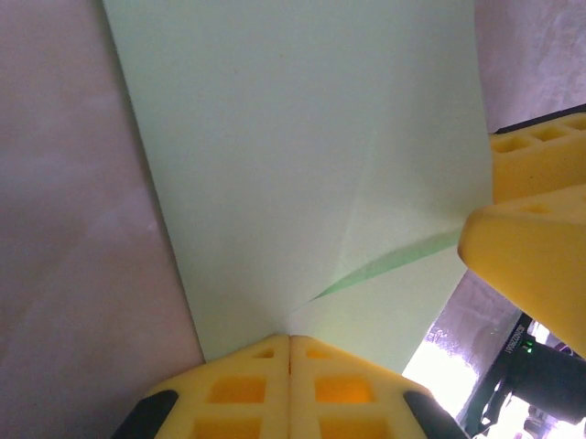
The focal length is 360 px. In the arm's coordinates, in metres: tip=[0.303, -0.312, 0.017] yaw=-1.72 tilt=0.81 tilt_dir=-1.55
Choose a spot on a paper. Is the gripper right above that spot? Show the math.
Paper: pixel (314, 132)
Going straight down, the gripper lands at: (288, 352)
Offset right in the image ≈ 0.007 m
Offset up in the image ≈ 0.056 m
Image right, in the arm's axes = (cos(yaw), sin(yaw)) = (cos(-1.72), sin(-1.72)) = (-0.149, -0.989)
Image up, in the arm's axes = (-sin(yaw), cos(yaw)) = (0.989, -0.149)
Move = offset right × image right + offset up × image up = 0.007 × (-0.149, -0.989) + 0.056 × (0.989, -0.149) = (0.054, -0.015) m
Goal = tip + move = (0.303, -0.312) + (0.054, -0.015) = (0.357, -0.327) m
Length of the move = √(0.054² + (-0.015)²) = 0.056 m
Lined up (within 0.02 m)? 0.056 ≥ 0.02, so no
